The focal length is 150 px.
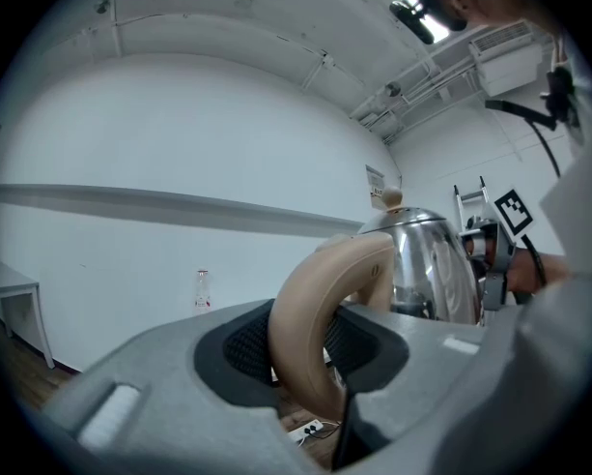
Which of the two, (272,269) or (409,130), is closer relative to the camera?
(272,269)

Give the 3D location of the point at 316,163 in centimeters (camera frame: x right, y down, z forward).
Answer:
(16.2, -59.4, 108.9)

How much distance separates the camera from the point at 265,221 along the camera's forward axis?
1015 mm

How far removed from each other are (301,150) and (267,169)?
0.36 metres

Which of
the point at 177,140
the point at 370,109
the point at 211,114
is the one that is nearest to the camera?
the point at 177,140

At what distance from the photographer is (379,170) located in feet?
5.06

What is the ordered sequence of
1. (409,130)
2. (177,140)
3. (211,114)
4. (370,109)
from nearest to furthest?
1. (177,140)
2. (211,114)
3. (370,109)
4. (409,130)

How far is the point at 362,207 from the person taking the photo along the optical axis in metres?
1.27

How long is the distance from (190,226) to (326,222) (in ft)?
3.39

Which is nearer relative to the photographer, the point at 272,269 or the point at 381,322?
the point at 381,322

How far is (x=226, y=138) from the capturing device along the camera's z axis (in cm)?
78.5

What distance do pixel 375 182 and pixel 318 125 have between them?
0.89 meters

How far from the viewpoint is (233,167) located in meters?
0.79

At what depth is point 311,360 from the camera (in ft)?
0.27

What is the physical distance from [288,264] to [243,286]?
0.35 m

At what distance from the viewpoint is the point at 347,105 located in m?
1.38

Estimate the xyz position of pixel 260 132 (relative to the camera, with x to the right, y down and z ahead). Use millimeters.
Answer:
(-263, -758, 896)

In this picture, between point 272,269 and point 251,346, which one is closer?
point 251,346

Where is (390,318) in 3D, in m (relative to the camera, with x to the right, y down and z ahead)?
(0.055, 0.048, 0.070)

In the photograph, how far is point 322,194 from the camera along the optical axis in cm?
107.2

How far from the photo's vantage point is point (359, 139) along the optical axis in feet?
4.80

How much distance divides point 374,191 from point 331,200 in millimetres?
714

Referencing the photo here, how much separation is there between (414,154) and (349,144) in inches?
45.15
